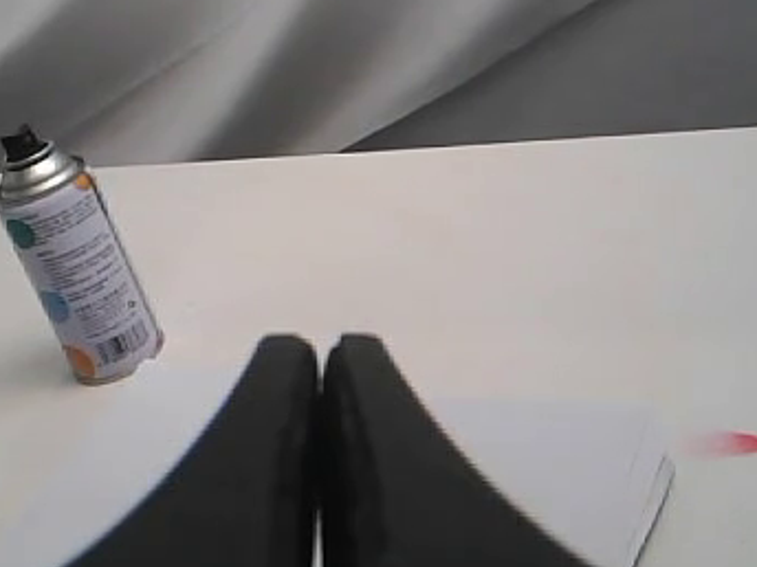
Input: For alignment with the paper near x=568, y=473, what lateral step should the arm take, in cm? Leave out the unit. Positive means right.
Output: +11.3
